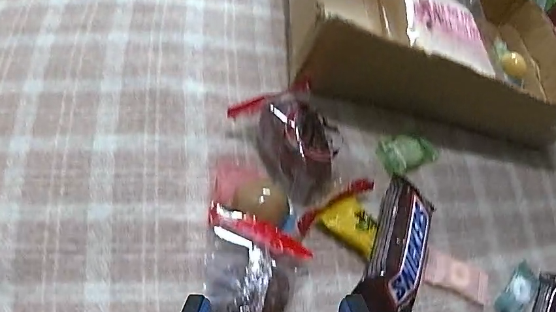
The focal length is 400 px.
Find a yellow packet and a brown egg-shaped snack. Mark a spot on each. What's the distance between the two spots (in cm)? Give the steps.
Yellow packet: pixel (346, 220), depth ~ 21.1 cm
Brown egg-shaped snack: pixel (259, 196), depth ~ 19.4 cm
Offset in the image plane ~ 4.7 cm
Depth offset = 21.1 - 19.4 = 1.7 cm
Straight-line distance = sqrt(offset in the image plane**2 + depth offset**2) = sqrt(4.7**2 + 1.7**2) = 5.0 cm
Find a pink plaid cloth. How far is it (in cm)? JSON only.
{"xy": [5, 226], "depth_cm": 16.4}
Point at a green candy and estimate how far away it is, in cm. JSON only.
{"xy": [404, 153], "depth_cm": 24.8}
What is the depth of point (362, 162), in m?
0.239
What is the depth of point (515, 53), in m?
0.315
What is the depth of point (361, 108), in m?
0.256
